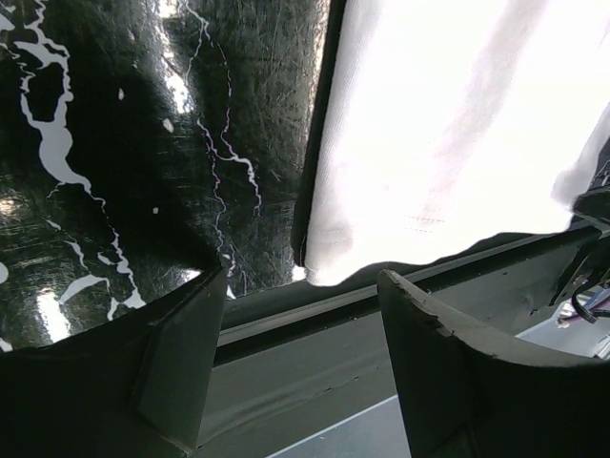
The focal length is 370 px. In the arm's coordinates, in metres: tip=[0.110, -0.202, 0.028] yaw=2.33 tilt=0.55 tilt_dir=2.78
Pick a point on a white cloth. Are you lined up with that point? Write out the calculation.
White cloth: pixel (467, 128)
Going straight down, the gripper lands at: (278, 250)
Offset right in the image ≈ 0.085 m
Offset up in the image ≈ 0.046 m
Image right, in the arm's axes = (cos(yaw), sin(yaw)) = (cos(2.33), sin(2.33)) = (-0.688, 0.725)
Image up, in the arm's axes = (-sin(yaw), cos(yaw)) = (-0.725, -0.688)
Move = offset right × image right + offset up × image up = 0.085 × (-0.688, 0.725) + 0.046 × (-0.725, -0.688) = (-0.092, 0.030) m
New position = tip + move = (0.110, -0.202) + (-0.092, 0.030) = (0.018, -0.172) m
Length of the move = √((-0.092)² + 0.030²) = 0.097 m
Lined up (within 0.02 m)? 0.097 ≥ 0.02, so no
